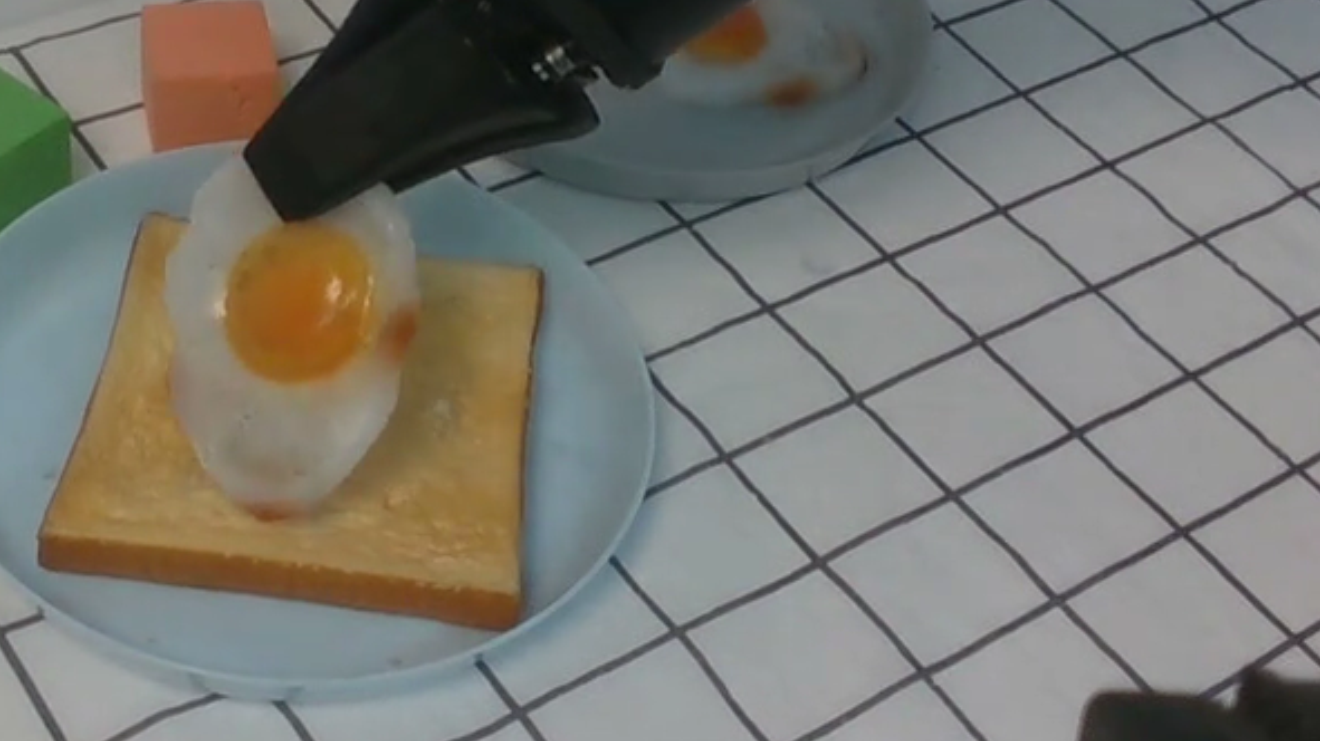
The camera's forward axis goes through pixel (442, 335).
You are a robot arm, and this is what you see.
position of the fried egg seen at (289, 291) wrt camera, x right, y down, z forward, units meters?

(-0.036, -0.010, 0.473)

